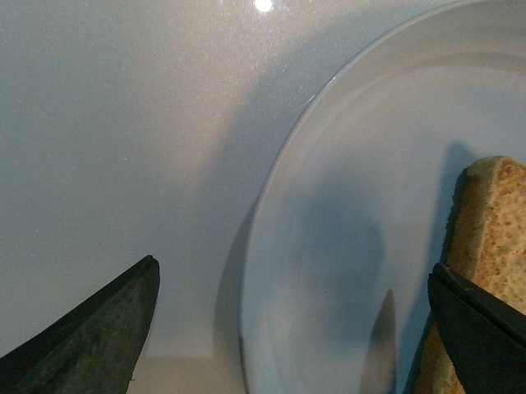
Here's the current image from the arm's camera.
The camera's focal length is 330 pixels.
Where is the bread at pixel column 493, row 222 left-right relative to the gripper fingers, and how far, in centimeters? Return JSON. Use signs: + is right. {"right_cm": 6.8}
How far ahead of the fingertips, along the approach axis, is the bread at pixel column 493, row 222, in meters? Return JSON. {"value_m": 0.013}
